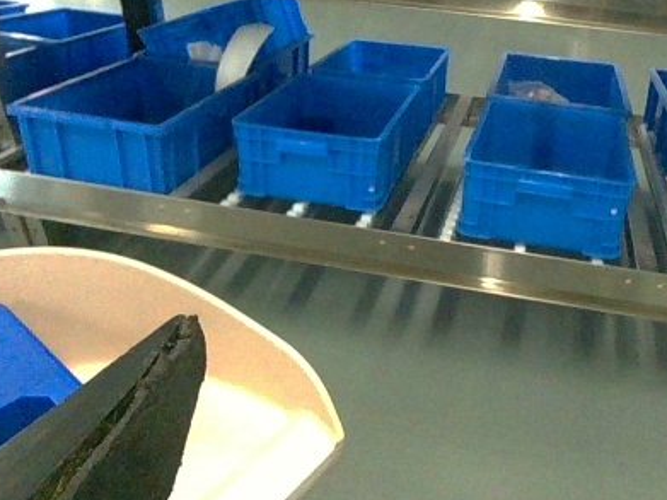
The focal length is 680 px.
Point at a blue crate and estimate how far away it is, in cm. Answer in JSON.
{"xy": [551, 178], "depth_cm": 127.3}
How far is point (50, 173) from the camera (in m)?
1.42
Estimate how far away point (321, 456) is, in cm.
26.6
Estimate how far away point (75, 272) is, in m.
0.30
